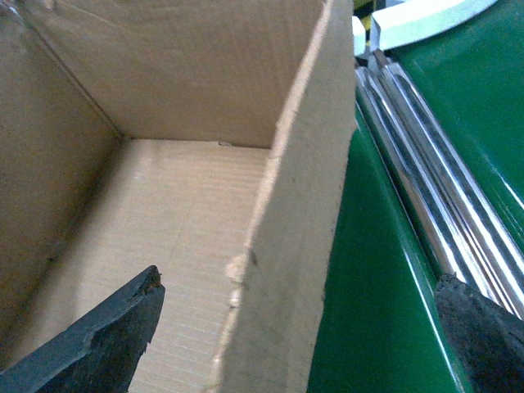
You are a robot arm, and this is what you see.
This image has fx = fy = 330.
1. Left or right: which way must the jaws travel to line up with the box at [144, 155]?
Left
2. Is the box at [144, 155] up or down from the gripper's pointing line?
Down
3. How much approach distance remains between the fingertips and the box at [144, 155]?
Approx. 31.8 centimeters
